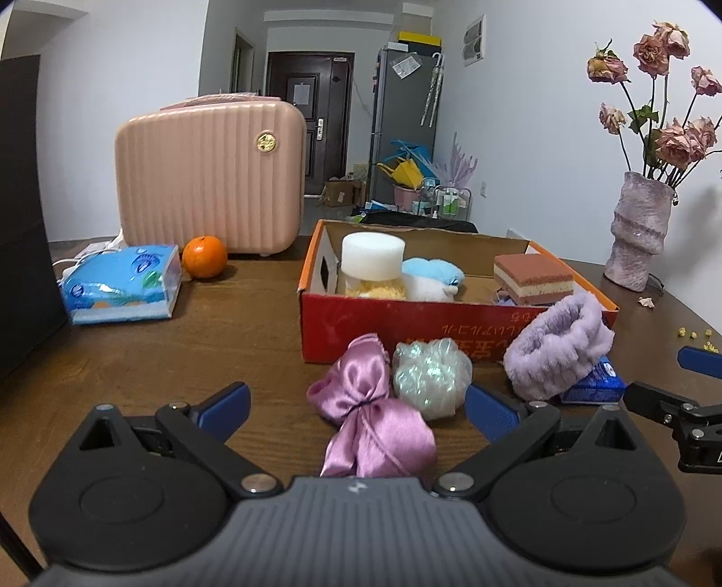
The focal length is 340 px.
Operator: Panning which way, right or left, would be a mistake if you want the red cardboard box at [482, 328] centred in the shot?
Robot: left
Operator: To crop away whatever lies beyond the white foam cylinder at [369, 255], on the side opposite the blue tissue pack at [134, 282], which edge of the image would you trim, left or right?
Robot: right
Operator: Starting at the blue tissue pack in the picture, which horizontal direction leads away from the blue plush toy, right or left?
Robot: left
